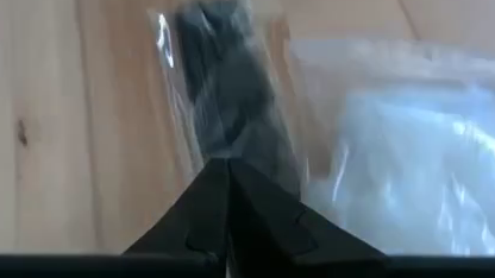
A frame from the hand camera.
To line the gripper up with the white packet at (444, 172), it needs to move 0.066 meters to the right.
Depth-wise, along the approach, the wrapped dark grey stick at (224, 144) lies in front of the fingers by 0.021 meters.
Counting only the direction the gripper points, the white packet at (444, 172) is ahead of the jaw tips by 0.007 meters.
